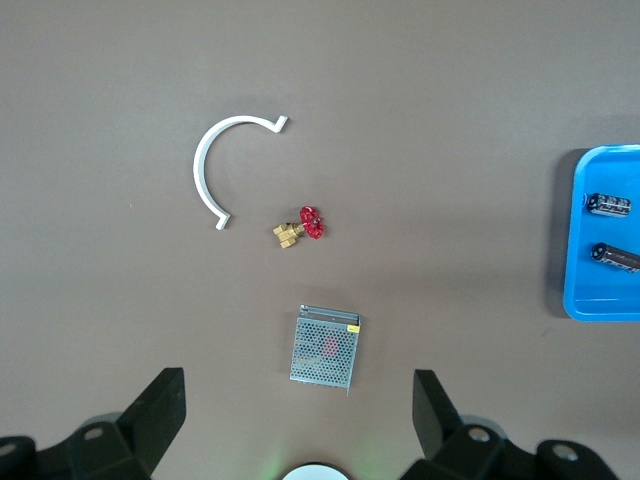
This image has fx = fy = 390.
Q1. how far forward along the tool axis is the red-handled brass valve relative to the finger tips
(Unit: mm)
A1. 437 millimeters.

Q2. Sideways distance, fingertips to the red-handled brass valve in mm?
A2. About 45 millimeters left, I think.

